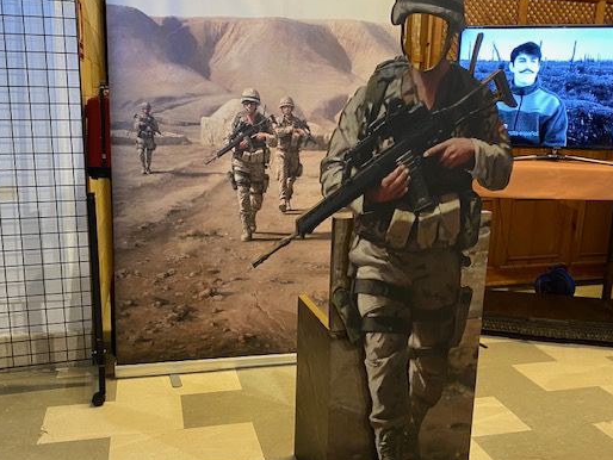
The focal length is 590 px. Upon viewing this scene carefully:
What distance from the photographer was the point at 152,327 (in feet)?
9.01

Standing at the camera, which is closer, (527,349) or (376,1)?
(376,1)

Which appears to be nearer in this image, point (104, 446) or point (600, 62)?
point (104, 446)

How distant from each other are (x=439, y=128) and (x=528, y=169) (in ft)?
5.18

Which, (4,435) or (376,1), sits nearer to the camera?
(4,435)

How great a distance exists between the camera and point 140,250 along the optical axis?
266 centimetres

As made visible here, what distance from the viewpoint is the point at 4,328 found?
2726mm

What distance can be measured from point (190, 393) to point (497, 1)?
9.80ft

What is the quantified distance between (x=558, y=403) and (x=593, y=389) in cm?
27

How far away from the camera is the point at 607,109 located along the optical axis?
3.41 meters

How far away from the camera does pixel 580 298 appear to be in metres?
3.93

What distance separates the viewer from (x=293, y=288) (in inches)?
115

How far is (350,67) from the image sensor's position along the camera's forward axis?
2.81m

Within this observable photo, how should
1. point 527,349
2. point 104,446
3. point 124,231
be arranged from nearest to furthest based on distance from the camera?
point 104,446 → point 124,231 → point 527,349

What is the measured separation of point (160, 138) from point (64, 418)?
1.24 m

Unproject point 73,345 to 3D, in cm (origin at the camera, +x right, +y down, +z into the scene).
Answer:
(-114, 56, 283)

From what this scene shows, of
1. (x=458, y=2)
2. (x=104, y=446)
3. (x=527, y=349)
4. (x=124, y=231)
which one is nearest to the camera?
(x=458, y=2)

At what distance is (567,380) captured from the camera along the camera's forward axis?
9.61ft

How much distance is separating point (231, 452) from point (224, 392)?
1.56 feet

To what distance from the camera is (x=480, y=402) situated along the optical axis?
2.68 m

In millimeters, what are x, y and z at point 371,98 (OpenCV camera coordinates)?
(195, -397, 1784)

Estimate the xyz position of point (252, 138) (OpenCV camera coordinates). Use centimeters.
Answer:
(-25, -42, 271)

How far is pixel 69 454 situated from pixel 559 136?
296 cm
